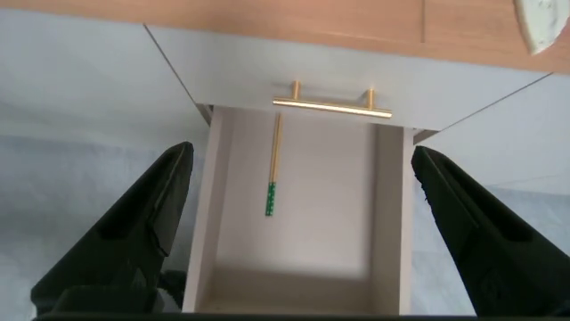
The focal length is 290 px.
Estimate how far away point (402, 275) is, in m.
0.481
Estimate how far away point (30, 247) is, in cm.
92.0
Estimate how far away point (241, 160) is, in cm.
60.4
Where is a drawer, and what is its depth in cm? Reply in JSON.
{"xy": [317, 259], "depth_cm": 57.8}
